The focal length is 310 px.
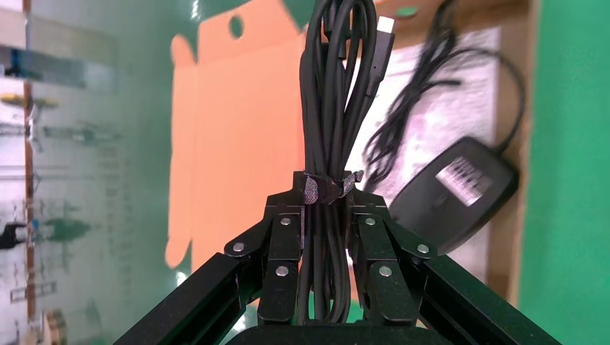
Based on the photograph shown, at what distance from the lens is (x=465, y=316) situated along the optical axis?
88mm

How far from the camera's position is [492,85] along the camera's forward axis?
0.826ft

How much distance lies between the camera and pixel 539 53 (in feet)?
0.758

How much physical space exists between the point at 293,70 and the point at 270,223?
28.3 cm

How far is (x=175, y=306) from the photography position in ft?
0.271

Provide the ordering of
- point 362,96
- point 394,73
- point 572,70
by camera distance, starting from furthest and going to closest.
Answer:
point 394,73 → point 572,70 → point 362,96

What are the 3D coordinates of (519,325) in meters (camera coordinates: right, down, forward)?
(0.054, 0.038, 0.078)

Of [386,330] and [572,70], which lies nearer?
[386,330]

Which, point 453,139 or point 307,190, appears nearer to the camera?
point 307,190

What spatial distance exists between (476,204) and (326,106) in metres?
0.174

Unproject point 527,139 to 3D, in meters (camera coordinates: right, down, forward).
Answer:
(0.169, -0.028, 0.237)

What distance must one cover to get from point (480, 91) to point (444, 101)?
0.030 meters

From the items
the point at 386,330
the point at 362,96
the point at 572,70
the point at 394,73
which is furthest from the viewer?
the point at 394,73

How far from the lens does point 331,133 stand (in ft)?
0.449

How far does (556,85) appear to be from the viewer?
0.225 m

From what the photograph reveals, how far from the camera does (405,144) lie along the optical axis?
300mm

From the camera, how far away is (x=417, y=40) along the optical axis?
29.1 cm

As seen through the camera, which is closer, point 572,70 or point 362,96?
point 362,96

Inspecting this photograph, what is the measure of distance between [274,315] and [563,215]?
9.53 inches

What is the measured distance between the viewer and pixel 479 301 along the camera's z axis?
0.086 metres

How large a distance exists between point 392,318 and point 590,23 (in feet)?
0.858

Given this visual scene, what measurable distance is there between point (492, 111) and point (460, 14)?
90 millimetres

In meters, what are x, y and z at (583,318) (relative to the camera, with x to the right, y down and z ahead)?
(0.194, 0.099, 0.218)
